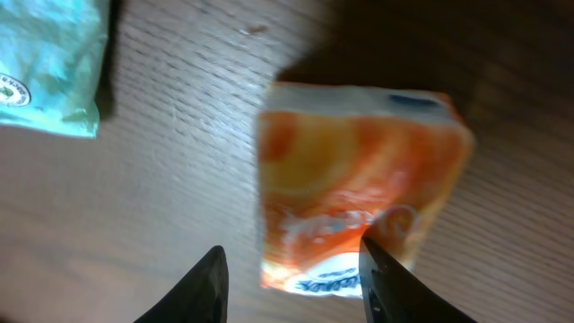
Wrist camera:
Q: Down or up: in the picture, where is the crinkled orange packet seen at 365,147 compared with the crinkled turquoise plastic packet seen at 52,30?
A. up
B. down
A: B.
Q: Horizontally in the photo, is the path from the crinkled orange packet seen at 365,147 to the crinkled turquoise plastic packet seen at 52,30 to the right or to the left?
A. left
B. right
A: A.
